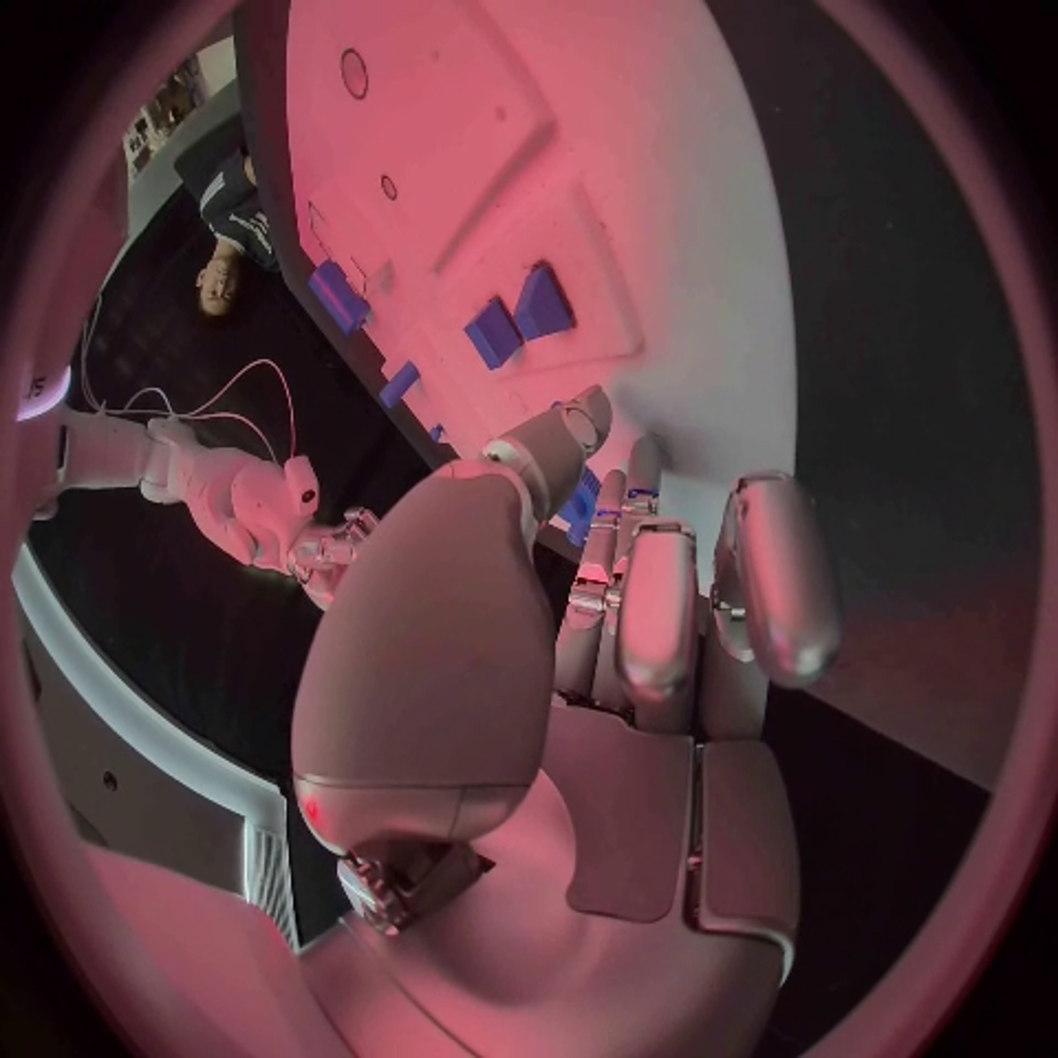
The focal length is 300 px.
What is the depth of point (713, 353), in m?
0.084
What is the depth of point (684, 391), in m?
0.103
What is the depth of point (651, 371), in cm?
10.8
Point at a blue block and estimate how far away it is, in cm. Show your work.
Pixel: (494, 331)
Edges: (481, 311), (509, 359)
Size in pixels = √((509 - 481)² + (359 - 311)²) = 56 px
Physical size ≈ 2.2 cm
Distance from the camera = focal length · physical size / size in pixels = 300 · 2.2 / 56 = 11.8 cm
